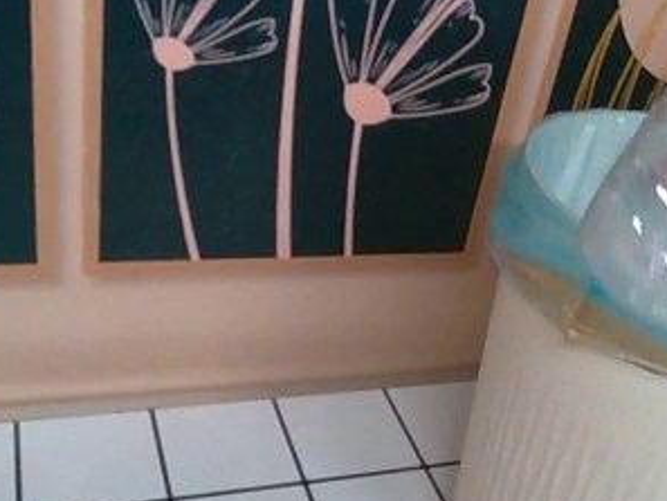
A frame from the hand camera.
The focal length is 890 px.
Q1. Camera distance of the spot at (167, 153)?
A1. 652 millimeters

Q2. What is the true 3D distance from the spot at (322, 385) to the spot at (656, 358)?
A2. 400 millimeters

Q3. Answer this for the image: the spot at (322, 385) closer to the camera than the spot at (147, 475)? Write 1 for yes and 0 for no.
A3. 0

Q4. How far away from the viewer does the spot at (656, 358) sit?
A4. 410 millimeters

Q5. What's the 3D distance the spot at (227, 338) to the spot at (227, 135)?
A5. 182 millimeters

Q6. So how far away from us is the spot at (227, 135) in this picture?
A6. 658 millimeters

